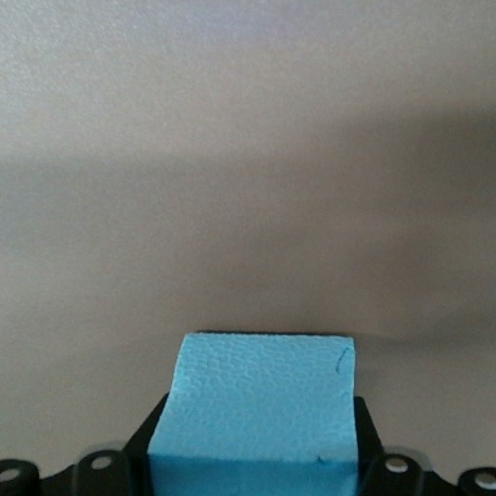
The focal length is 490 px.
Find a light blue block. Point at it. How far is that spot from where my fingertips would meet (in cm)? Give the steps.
Where the fingertips would meet: pixel (263, 434), depth ≈ 16.4 cm
Light blue block: pixel (253, 451), depth ≈ 12.0 cm
Ahead = object depth − fingertip depth = 12.0 − 16.4 = -4.4 cm
Right of the fingertips ≈ 0.0 cm
Down from the fingertips ≈ -1.2 cm
Distance = √(ahead² + right² + down²) = √((-4.4)² + 0.0² + (-1.2)²) = 4.6 cm
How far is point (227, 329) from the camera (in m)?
0.17
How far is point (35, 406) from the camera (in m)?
0.18
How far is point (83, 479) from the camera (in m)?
0.11
